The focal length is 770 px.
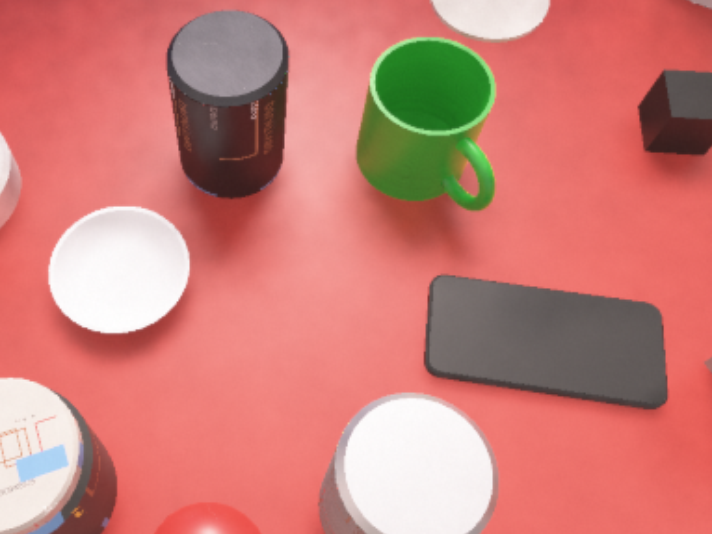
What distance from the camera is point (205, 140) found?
475 millimetres

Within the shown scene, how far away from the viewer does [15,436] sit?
34.7 centimetres

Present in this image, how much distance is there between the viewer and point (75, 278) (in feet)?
1.61

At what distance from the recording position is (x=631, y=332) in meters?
0.52

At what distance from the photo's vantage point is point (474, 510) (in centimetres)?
35.5

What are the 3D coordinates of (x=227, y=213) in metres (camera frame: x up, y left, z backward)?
(0.038, 0.090, -0.532)

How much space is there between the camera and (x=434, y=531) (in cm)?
34.9

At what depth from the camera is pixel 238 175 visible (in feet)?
1.67

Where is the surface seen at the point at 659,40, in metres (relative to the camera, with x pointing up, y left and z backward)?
(0.172, -0.224, -0.642)

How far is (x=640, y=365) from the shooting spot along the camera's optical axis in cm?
50.9

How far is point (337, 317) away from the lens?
0.51 meters
